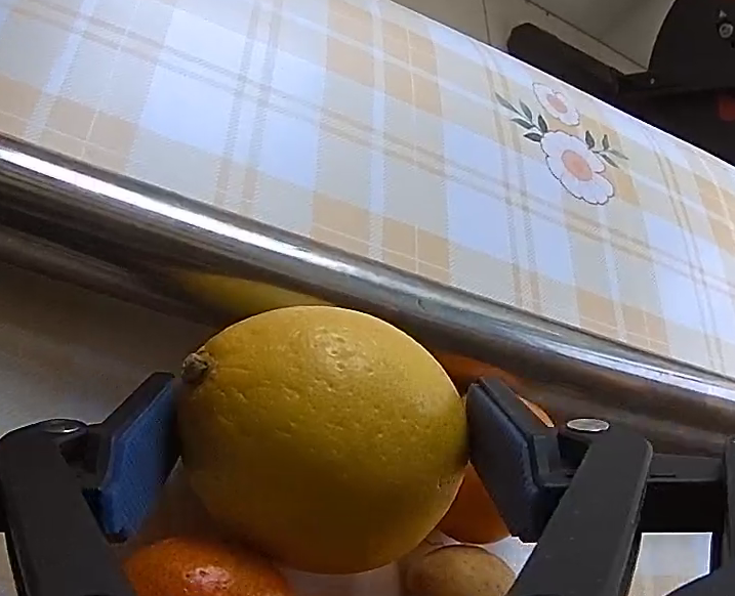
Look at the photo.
Report the depth value at the point at x=188, y=570. Tell me briefly.
Answer: Somewhere near 0.128 metres.
What distance is there between the point at x=104, y=497 and the point at x=657, y=208? Tell me briefly.
Answer: roughly 0.293 metres
Looking at this photo, what's the depth of the point at x=115, y=577? Tell me briefly.
Answer: The point at x=115, y=577 sits about 0.068 metres away.
In terms of distance to the camera, which is greater: the point at x=236, y=431 or the point at x=657, y=208? Tell me briefly.
Answer: The point at x=657, y=208 sits farther back.
Camera distance of the point at x=158, y=56? Tell me briefly.
Answer: Its depth is about 0.220 metres.
Guess how far the point at x=618, y=170 is from the lens. Tell me briefly.
Answer: It's about 0.327 metres away.
Distance from the point at x=115, y=577 to the point at x=236, y=431? Tell me briefly.
Answer: 0.058 metres
